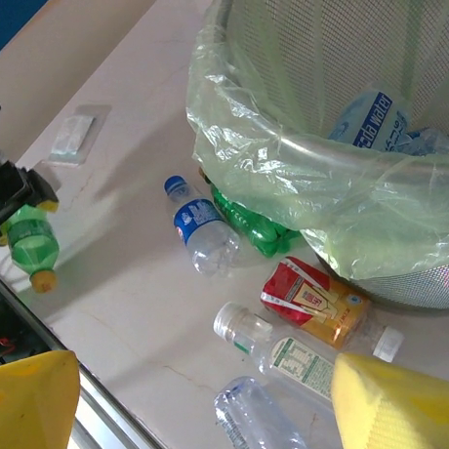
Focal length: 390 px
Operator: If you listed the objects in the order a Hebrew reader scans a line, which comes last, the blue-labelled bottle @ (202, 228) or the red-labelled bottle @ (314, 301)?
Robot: the blue-labelled bottle
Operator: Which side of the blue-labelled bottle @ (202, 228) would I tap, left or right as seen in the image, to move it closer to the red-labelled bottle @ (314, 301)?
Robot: left
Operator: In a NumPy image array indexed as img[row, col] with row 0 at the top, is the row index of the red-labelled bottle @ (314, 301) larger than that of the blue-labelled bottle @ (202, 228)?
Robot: yes
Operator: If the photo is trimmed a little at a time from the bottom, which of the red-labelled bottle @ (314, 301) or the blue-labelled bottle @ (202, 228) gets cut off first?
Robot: the red-labelled bottle
